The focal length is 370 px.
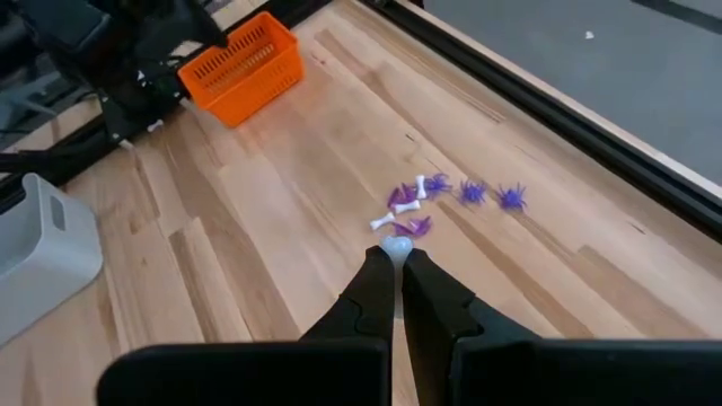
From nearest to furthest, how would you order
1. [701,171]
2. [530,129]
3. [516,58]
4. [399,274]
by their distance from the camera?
[399,274] < [530,129] < [701,171] < [516,58]

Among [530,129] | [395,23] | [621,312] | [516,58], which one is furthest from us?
[516,58]

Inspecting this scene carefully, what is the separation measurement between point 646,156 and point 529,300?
0.544ft

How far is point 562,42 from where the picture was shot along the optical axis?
151.0cm

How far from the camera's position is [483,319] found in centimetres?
6.4

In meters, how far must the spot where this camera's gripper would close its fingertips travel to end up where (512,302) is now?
0.23

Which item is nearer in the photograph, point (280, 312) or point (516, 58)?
point (280, 312)

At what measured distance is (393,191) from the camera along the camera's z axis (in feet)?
1.27

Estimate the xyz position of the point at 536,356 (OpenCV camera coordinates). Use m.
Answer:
(0.017, 0.015, 0.036)

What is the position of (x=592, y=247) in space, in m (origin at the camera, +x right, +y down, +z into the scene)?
(0.191, 0.038, 0.308)

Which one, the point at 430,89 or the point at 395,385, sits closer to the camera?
the point at 395,385

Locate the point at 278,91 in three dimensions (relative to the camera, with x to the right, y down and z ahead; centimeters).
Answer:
(-12.4, -15.3, 50.3)

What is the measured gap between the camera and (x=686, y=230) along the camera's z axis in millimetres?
295

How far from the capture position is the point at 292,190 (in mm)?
424

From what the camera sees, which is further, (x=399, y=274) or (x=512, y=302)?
(x=512, y=302)

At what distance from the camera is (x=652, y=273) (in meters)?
0.29

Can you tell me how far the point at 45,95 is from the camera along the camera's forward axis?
7.707ft

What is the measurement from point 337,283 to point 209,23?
0.31 meters

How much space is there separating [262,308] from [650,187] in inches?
14.61

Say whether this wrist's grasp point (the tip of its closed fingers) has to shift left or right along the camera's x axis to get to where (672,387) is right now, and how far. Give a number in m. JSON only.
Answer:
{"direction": "right", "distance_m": 0.019}

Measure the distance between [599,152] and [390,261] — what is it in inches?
12.86

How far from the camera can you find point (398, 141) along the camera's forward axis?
417 millimetres

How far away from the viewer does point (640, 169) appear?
1.037 ft

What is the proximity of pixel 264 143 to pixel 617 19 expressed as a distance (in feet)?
5.53

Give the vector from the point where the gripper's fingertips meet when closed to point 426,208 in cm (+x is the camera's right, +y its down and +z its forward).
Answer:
(4.9, -1.3, 25.8)

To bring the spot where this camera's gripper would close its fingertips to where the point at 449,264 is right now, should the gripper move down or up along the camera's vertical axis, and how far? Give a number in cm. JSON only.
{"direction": "down", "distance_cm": 3.8}

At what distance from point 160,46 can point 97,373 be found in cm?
33.5
